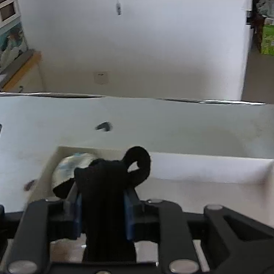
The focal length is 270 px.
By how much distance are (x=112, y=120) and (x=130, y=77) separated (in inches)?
38.69

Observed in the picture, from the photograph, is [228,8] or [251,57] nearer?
[228,8]

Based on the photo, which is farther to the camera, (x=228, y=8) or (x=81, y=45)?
(x=81, y=45)

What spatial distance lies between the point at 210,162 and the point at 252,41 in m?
2.514

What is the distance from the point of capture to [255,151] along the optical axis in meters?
0.434

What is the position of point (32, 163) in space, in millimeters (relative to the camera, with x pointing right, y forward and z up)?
(-181, 454, -48)

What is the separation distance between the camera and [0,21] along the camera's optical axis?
1.129 metres

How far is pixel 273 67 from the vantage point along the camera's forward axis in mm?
2103

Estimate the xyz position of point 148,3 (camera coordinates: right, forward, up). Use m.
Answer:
(0.064, 1.170, 0.616)

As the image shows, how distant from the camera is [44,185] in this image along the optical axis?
1.203 feet

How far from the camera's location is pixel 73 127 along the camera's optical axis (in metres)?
0.520

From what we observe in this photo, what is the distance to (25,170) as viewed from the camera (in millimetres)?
443

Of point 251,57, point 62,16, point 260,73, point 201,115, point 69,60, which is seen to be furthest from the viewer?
point 251,57

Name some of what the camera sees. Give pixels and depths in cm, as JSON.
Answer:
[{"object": "white tray", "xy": [228, 166], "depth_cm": 37.2}]

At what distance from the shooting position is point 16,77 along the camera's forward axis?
124.5 cm

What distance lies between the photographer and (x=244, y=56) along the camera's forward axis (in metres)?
1.281

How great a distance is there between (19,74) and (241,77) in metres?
1.150

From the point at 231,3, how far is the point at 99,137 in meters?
0.990
